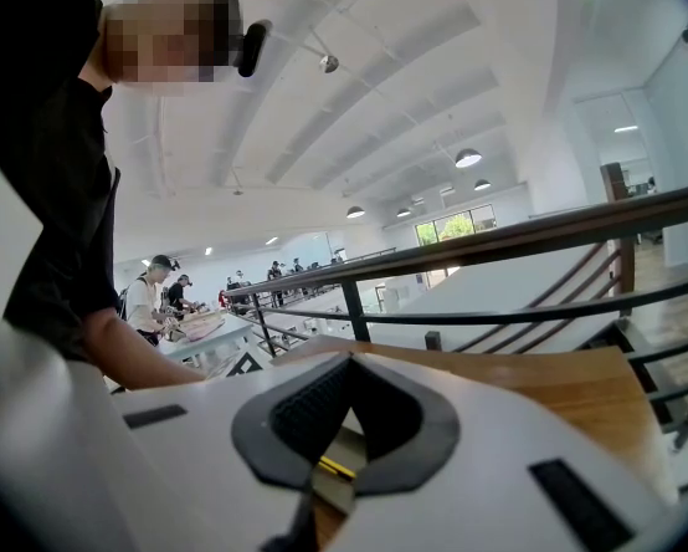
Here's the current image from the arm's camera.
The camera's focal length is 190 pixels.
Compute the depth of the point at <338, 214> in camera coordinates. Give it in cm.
About 593.7 cm

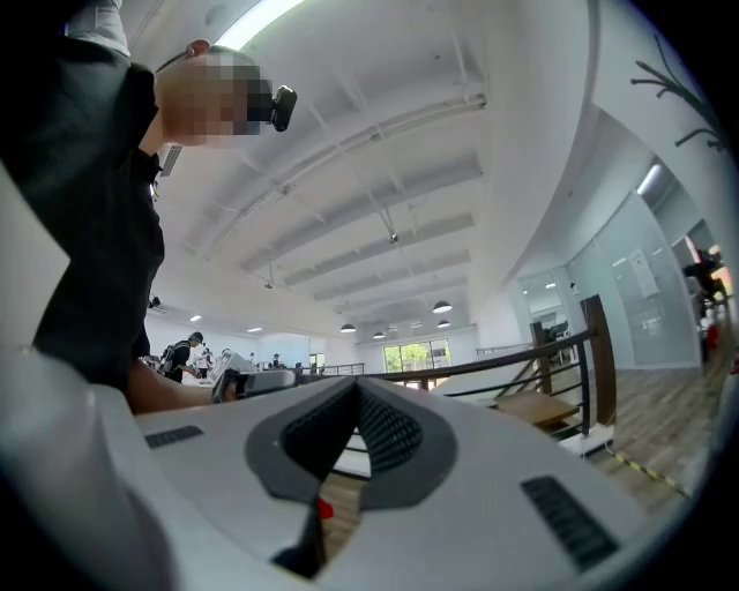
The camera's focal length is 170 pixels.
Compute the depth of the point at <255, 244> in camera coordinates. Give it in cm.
About 348.8 cm

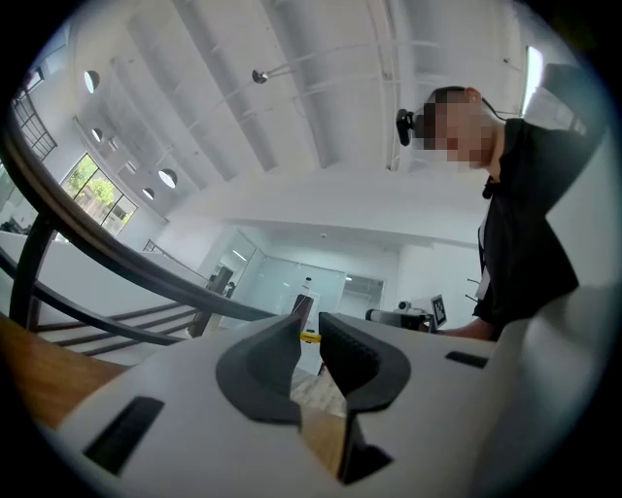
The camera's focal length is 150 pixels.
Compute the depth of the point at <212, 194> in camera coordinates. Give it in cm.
About 374.7 cm

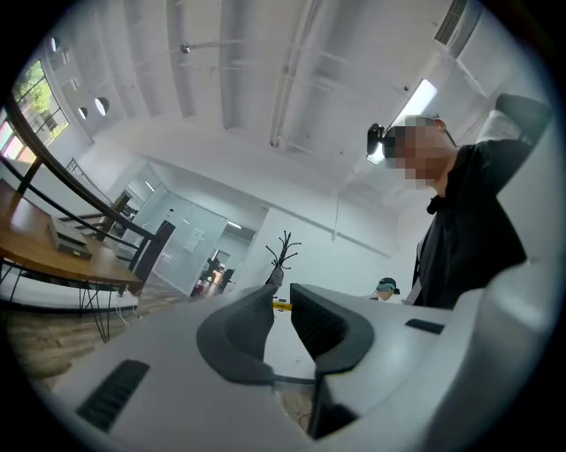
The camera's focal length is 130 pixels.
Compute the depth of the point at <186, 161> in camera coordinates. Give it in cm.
About 195.8 cm

